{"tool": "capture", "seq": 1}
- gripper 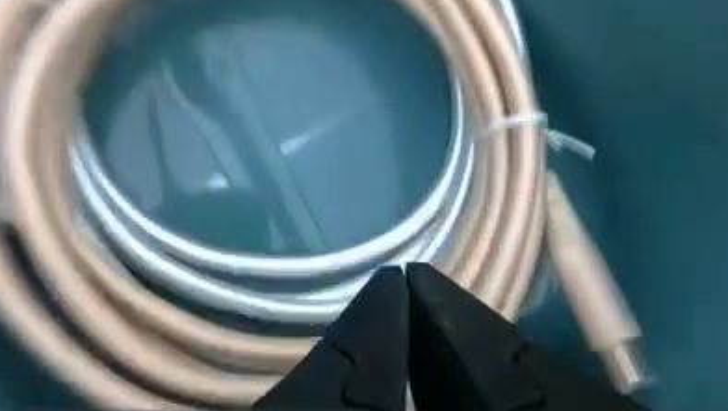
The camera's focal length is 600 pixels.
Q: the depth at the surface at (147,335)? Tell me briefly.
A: 133mm or so.
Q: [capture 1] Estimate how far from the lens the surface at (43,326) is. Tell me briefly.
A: Around 121mm.
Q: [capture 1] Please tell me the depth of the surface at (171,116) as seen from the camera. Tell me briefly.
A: About 159mm.
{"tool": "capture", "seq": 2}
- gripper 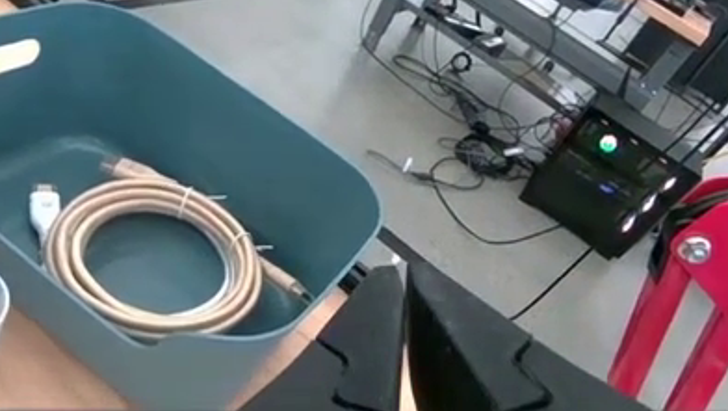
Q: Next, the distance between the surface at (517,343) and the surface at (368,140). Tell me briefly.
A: Just about 2280mm.
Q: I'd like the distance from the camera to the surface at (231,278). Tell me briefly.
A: About 437mm from the camera.
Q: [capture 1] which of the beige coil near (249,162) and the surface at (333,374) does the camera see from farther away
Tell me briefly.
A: The beige coil near (249,162), by depth.
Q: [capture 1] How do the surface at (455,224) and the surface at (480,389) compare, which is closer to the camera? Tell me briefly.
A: Going with the surface at (480,389).
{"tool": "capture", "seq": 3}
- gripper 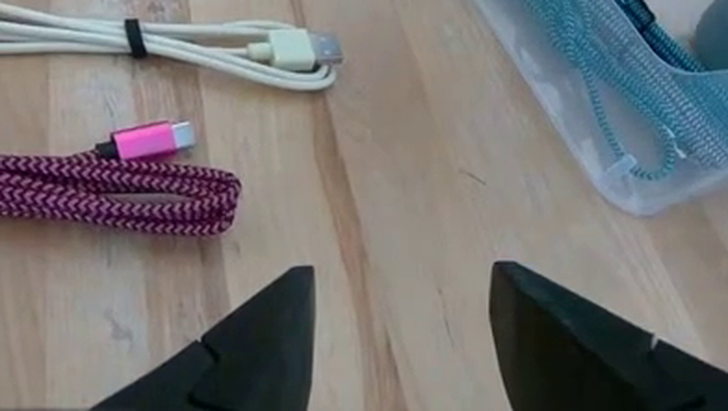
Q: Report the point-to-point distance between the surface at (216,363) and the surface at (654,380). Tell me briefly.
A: I get 48mm.
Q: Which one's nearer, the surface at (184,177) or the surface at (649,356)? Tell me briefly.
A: The surface at (649,356) is closest.
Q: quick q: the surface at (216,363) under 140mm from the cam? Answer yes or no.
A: yes
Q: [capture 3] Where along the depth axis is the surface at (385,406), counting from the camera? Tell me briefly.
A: Roughly 174mm from the viewpoint.
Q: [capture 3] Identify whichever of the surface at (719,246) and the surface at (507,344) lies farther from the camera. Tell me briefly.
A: Farther: the surface at (719,246)
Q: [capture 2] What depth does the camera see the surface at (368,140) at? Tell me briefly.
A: Somewhere near 2338mm.
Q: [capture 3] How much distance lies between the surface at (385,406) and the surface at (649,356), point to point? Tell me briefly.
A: Somewhere around 113mm.
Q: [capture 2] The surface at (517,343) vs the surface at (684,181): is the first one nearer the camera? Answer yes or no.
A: yes
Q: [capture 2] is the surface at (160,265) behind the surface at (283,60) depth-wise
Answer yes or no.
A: no
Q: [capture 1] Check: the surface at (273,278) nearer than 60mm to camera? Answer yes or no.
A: no
